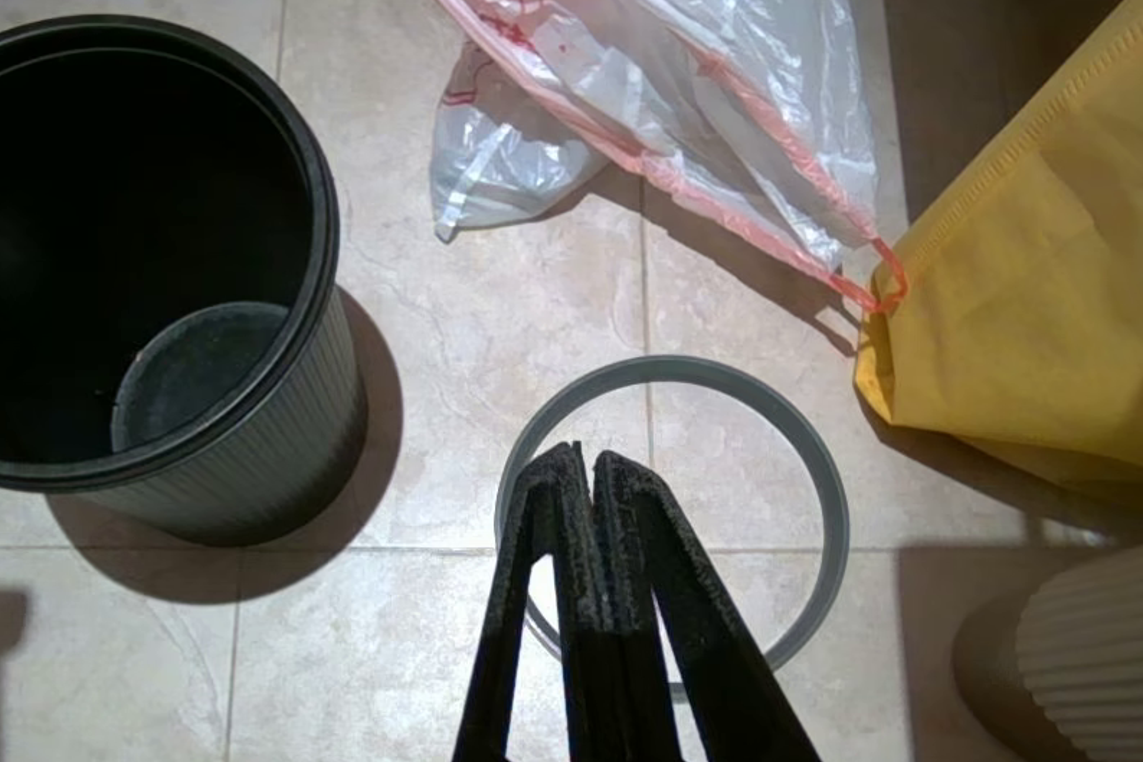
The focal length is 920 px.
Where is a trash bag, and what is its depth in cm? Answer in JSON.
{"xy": [701, 84], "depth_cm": 59.7}
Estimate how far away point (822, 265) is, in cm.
63.2
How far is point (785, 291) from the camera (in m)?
0.707
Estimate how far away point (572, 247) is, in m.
0.720
